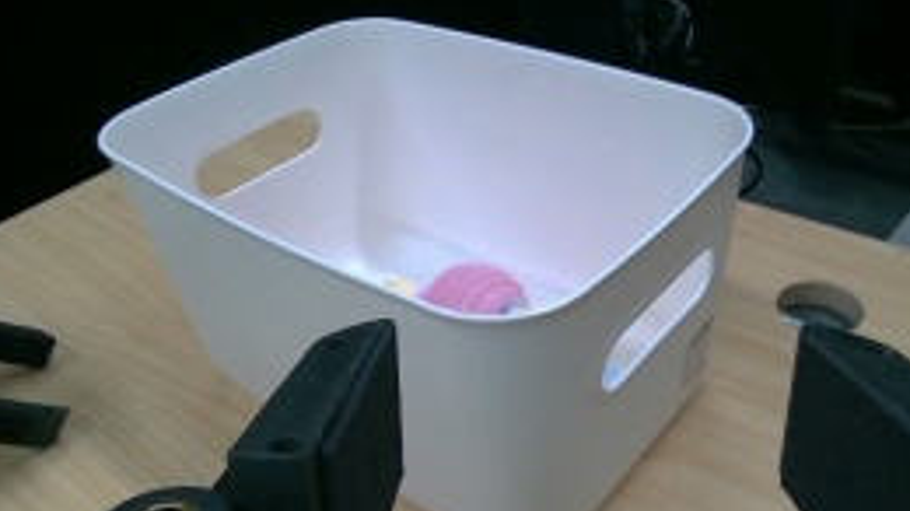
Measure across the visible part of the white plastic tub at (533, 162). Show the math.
Physical span ≈ 25.8 cm
Edge pixels: (141, 211), (706, 346)
Apparent span = √((706 - 141)² + (346 - 211)²) = 581 px
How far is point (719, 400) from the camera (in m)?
0.398
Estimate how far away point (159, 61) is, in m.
0.977
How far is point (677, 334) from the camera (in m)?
0.322
